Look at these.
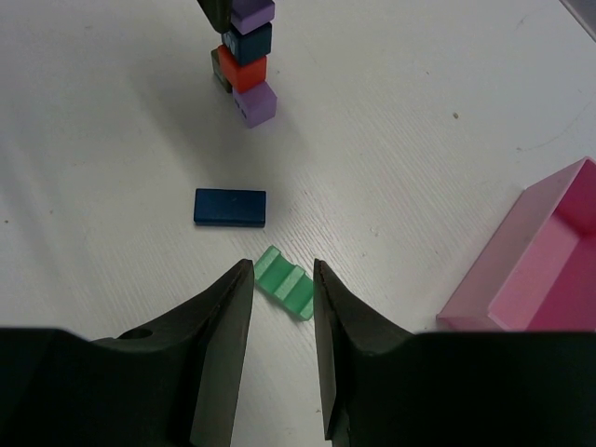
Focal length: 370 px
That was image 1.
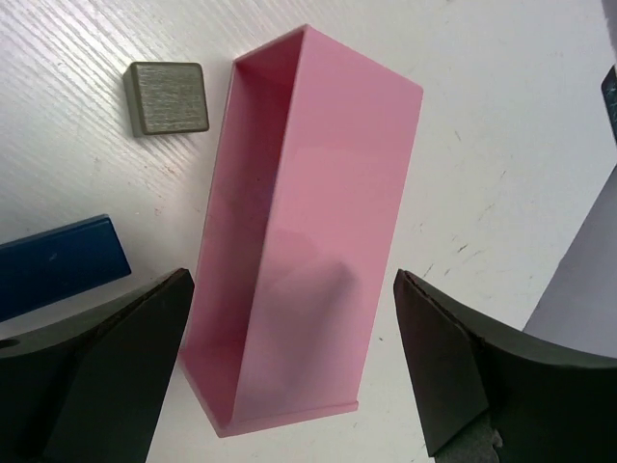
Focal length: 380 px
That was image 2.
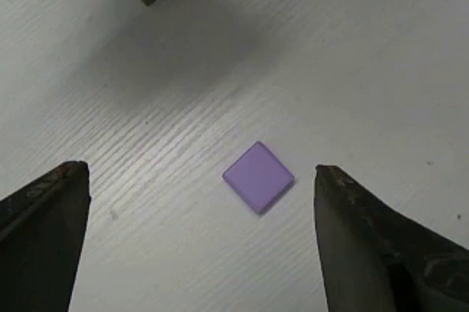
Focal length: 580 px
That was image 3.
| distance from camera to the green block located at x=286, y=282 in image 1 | 0.284 m |
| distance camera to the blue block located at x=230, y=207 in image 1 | 0.309 m |
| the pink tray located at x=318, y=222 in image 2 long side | 0.164 m |
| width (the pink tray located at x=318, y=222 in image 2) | 0.099 m |
